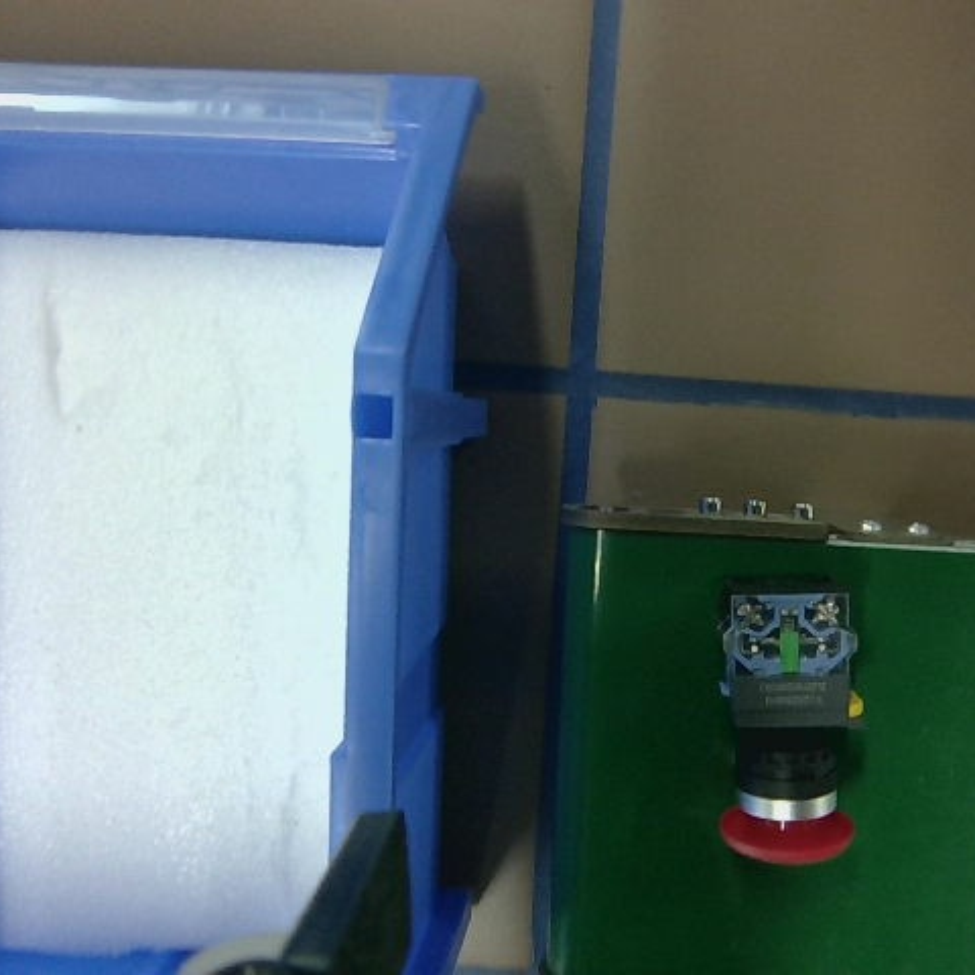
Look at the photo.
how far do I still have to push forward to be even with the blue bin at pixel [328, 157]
5.6 in or so.

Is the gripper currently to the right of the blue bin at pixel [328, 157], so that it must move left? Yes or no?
Yes.

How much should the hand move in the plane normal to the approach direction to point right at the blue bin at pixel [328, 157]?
It's 4.0 in to the left and 5.7 in up in the gripper's frame.

